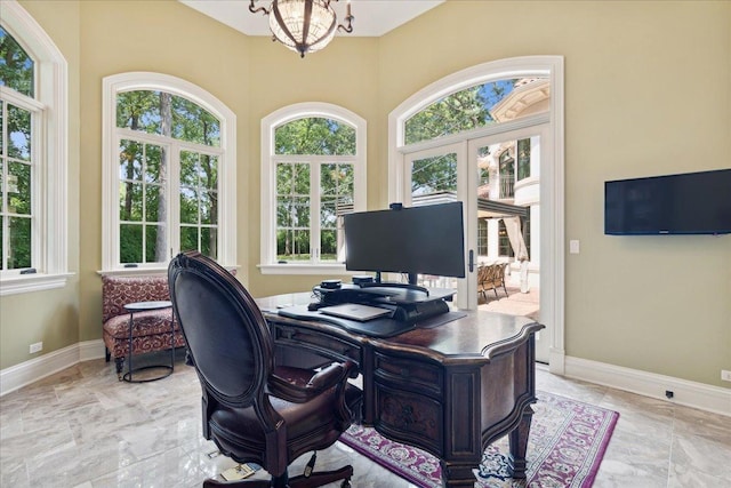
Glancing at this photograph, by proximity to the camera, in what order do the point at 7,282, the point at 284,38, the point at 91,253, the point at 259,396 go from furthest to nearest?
1. the point at 91,253
2. the point at 7,282
3. the point at 284,38
4. the point at 259,396

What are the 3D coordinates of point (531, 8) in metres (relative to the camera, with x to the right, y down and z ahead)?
(1.58, -2.24, 3.36)

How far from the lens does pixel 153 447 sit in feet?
6.77

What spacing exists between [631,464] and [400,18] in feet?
15.6

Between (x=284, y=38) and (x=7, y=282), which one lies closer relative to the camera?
(x=284, y=38)

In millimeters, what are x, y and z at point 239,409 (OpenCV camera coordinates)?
(-475, 624, 1331)

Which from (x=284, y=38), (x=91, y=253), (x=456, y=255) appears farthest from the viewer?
(x=91, y=253)

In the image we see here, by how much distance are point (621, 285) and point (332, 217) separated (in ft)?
10.7

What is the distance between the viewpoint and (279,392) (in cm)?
120

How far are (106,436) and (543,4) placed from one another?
191 inches

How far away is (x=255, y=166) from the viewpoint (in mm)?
4730

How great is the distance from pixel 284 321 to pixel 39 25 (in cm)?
363

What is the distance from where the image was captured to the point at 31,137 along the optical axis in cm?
323

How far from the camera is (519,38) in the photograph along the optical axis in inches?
136

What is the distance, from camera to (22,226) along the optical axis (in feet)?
10.4

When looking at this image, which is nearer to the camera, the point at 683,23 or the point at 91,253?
the point at 683,23

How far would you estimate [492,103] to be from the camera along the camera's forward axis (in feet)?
12.3

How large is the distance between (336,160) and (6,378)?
3.83m

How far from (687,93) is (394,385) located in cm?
309

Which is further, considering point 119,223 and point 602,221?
point 119,223

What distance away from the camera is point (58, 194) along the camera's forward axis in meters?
3.30

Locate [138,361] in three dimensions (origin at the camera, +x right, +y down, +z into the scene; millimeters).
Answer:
(-2298, 1192, 3582)

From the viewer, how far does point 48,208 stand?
10.8 ft
